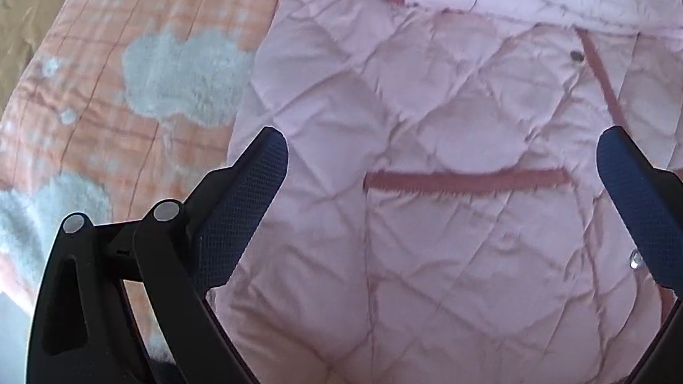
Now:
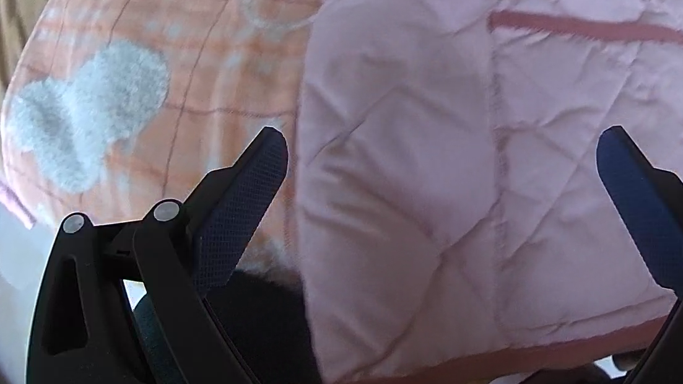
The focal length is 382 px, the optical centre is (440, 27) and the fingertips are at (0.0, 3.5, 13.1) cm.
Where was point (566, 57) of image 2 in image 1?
[432, 216]
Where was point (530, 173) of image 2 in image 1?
[396, 312]
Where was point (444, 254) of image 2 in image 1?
[330, 367]
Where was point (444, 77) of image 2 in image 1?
[322, 237]
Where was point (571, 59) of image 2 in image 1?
[437, 218]
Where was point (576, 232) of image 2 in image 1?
[436, 356]
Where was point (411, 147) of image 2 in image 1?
[297, 293]
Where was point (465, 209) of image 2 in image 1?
[343, 337]
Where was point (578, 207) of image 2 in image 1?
[437, 338]
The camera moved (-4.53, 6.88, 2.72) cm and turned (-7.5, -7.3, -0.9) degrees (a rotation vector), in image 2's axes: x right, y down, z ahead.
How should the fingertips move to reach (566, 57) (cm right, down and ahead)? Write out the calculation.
Match in image 1: (432, 216)
Lens distortion: too large to triangulate
Depth ≈ 19.5 cm
Right of the camera ≈ 6.7 cm
Down from the camera ≈ 1.6 cm
From the fingertips = (right, down, depth) − fingertips = (6.7, 1.6, 19.5) − (0.0, 3.5, 13.1) = (6.7, -1.9, 6.4) cm
Is that point where the fingertips would close? no
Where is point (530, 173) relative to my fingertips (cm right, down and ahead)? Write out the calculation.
Match in image 1: (396, 312)
Lens distortion: too large to triangulate
Depth ≈ 16.2 cm
Right of the camera ≈ 4.1 cm
Down from the camera ≈ 6.6 cm
From the fingertips = (right, down, depth) − fingertips = (4.1, 6.6, 16.2) − (0.0, 3.5, 13.1) = (4.1, 3.1, 3.1) cm
Is that point where the fingertips would close? no
